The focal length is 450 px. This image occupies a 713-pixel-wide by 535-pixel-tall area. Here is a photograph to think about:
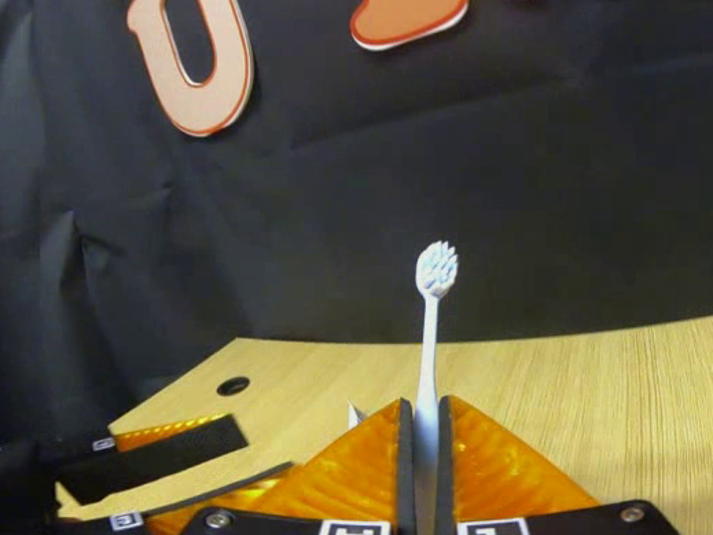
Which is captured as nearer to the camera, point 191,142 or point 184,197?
point 191,142

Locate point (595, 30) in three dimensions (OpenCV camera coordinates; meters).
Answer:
(0.177, -0.200, 0.250)

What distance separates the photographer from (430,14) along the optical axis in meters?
0.31

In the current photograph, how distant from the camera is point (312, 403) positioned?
1.595ft

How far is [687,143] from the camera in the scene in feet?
0.86

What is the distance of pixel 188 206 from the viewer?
2.075 ft

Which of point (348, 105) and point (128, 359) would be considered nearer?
point (348, 105)

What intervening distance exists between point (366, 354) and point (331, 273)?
127mm

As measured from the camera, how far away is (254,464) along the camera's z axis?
403mm

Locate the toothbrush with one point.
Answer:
(432, 323)

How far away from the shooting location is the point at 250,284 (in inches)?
25.41

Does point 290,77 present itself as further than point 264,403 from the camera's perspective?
No

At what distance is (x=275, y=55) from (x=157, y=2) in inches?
10.33

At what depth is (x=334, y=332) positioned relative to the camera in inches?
23.86

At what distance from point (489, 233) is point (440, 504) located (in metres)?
0.35

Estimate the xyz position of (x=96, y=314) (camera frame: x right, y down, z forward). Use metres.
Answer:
(-0.531, 0.124, 0.778)

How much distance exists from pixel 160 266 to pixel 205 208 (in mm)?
197

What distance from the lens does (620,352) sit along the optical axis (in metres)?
0.37
